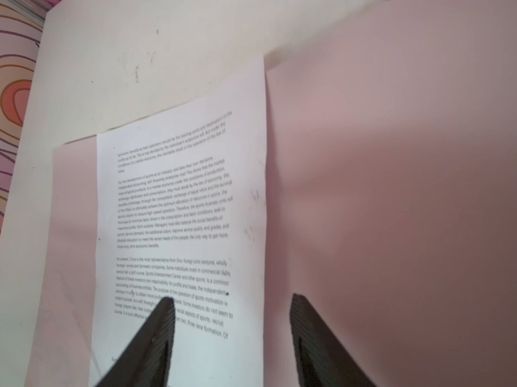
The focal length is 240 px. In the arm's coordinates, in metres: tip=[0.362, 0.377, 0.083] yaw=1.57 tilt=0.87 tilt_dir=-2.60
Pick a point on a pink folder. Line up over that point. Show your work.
Pink folder: pixel (466, 100)
Spot straight below the gripper: (284, 283)
Gap right in the image ≈ 0.101 m
Gap up in the image ≈ 0.087 m
Image right, in the arm's axes = (cos(yaw), sin(yaw)) = (cos(1.57), sin(1.57)) = (0.001, 1.000)
Image up, in the arm's axes = (-sin(yaw), cos(yaw)) = (-1.000, 0.001)
Move = gap right · image right + gap up · image up = 0.101 · (0.001, 1.000) + 0.087 · (-1.000, 0.001) = (-0.087, 0.101) m
New position = tip + move = (0.362, 0.377) + (-0.087, 0.101) = (0.275, 0.478) m
Length of the move = √((-0.087)² + 0.101²) = 0.133 m
Lined up to begin with (within 0.02 m)? 0.133 ≥ 0.02, so no
